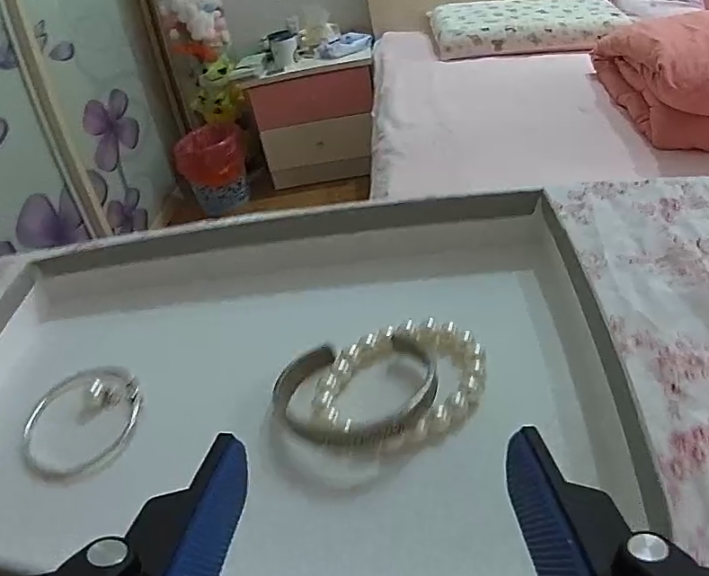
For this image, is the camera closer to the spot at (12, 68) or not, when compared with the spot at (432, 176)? No.
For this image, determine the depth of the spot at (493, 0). Approx. 183.1 centimeters.
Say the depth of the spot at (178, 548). Approx. 7.6 centimeters.
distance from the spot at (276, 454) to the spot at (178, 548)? Approx. 14.1 centimeters.
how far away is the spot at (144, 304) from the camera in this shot Approx. 31.5 centimeters.
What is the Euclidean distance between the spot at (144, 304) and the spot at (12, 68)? Approx. 137.8 centimeters.
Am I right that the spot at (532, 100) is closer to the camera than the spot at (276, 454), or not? No.
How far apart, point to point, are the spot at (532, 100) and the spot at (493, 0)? Approx. 84.5 centimeters.
